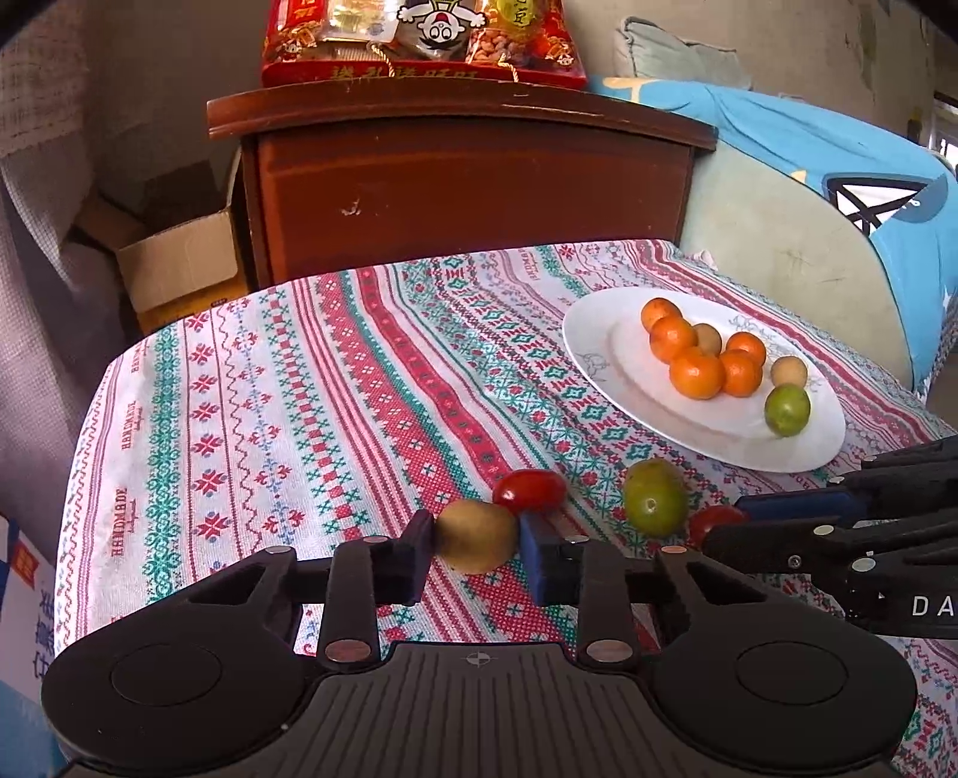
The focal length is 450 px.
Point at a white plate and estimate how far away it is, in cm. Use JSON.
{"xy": [605, 353], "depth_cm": 26.2}
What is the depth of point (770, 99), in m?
0.31
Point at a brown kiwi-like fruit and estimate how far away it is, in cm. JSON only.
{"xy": [475, 535], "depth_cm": 14.7}
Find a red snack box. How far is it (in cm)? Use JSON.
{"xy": [418, 47], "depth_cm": 37.6}
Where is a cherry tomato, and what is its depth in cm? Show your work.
Location: (530, 490)
Edges: (492, 494), (567, 488)
Span in the image = sqrt((567 - 492)**2 + (494 - 488)**2) = 75 px
Real span ~ 3.0 cm
Distance = focal length * real span / span in the image = 450 * 3.0 / 75 = 18.0 cm
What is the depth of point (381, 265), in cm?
30.9
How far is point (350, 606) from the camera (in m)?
0.07
